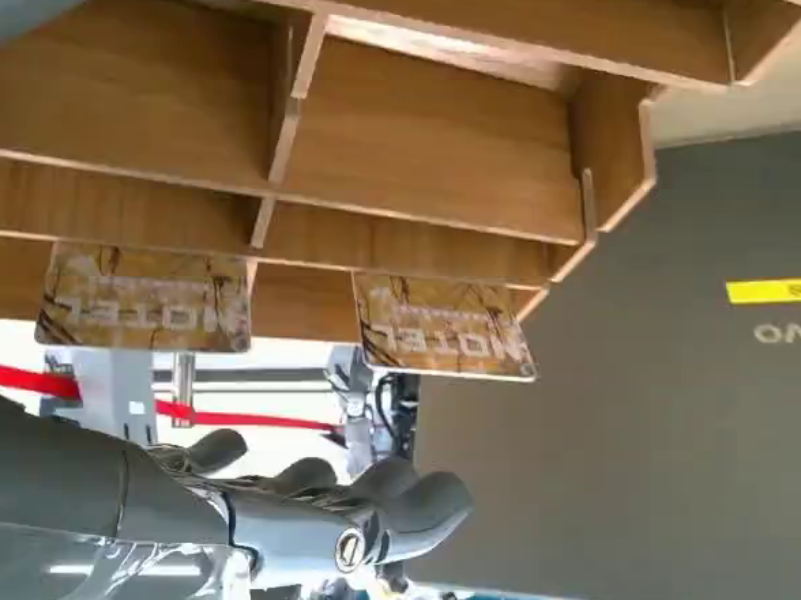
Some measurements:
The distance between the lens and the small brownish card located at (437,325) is 0.19 m.
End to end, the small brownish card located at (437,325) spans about 0.05 m.
